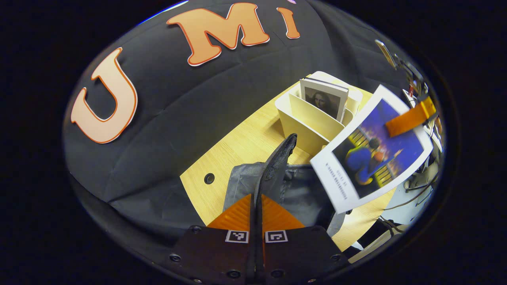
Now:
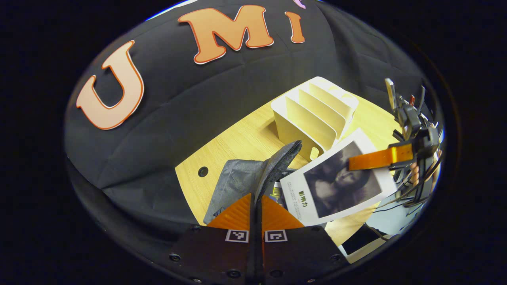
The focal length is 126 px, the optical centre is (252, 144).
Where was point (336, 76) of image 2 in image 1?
[335, 70]
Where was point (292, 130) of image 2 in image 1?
[299, 128]
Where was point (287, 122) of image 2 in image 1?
[293, 120]
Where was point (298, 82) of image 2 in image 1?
[298, 78]
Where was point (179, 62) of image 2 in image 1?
[172, 65]
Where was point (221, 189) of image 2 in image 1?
[232, 196]
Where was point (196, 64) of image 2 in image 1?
[190, 66]
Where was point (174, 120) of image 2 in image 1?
[174, 128]
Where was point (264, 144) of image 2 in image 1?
[270, 145]
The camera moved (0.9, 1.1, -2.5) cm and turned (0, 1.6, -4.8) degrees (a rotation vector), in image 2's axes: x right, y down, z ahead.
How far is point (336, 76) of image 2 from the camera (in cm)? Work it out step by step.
Same point in image 1: (335, 70)
Lens distortion: too large to triangulate
Depth by eye ≈ 88.1 cm
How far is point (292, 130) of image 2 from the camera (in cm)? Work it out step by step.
Same point in image 1: (299, 128)
Lens distortion: small
Corrected for the turn = (299, 128) rotated by (0, -1.6, 4.8) degrees = (296, 132)
Parallax in x = 296 - 292 = 4 px, too small to triangulate
Depth by eye ≈ 38.8 cm
